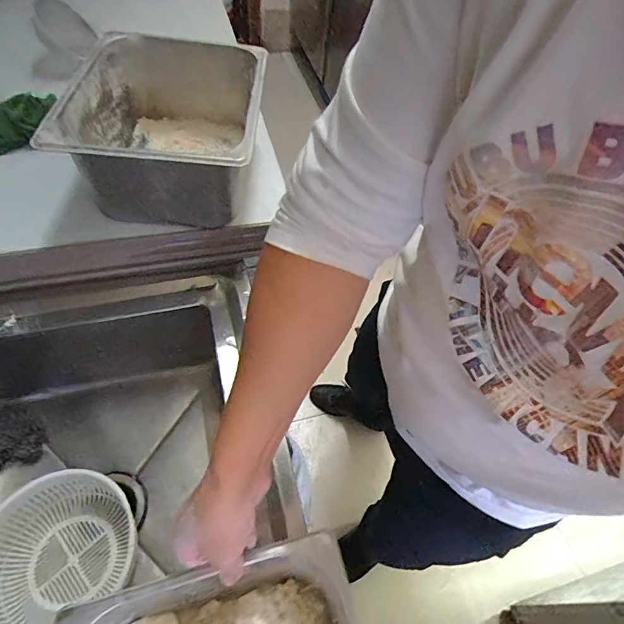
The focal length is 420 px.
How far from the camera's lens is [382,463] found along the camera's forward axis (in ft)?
4.568

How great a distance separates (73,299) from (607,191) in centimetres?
68.1

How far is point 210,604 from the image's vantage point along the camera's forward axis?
42.5 centimetres

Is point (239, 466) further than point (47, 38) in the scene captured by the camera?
No

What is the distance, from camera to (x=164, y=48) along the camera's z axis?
2.172ft

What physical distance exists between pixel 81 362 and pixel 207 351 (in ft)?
0.663

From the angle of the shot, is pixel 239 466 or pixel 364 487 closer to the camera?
pixel 239 466

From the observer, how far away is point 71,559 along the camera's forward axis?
1.986 ft

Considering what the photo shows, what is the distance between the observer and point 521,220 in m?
0.208

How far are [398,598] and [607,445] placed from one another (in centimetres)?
117.2

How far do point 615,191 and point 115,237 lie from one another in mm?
615

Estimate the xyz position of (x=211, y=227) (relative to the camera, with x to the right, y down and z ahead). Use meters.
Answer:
(-0.155, -0.131, 0.649)

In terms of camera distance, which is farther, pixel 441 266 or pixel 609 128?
pixel 441 266

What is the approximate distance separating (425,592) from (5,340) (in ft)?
3.939

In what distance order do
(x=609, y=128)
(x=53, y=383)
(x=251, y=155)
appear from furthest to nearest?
(x=53, y=383), (x=251, y=155), (x=609, y=128)

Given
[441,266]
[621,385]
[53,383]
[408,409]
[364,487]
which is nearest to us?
[621,385]

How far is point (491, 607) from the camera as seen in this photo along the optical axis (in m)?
1.140

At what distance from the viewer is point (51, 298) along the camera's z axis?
0.640 m

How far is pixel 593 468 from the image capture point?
0.234 meters

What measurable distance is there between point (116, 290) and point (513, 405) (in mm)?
588

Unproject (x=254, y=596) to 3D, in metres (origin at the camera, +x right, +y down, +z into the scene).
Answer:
(-0.059, 0.291, 0.428)

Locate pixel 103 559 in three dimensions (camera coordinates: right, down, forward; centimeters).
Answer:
(-30.1, 35.9, 60.6)

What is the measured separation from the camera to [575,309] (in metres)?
0.203
